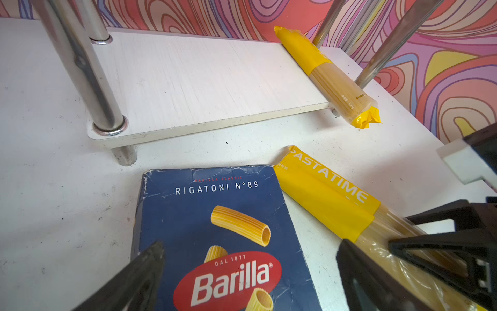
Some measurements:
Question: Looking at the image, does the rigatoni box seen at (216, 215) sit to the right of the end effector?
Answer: nope

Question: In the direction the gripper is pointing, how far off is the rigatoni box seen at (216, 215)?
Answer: approximately 6.3 cm

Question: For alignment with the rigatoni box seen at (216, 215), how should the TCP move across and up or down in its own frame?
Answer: left by 3.1 cm; down by 3.8 cm

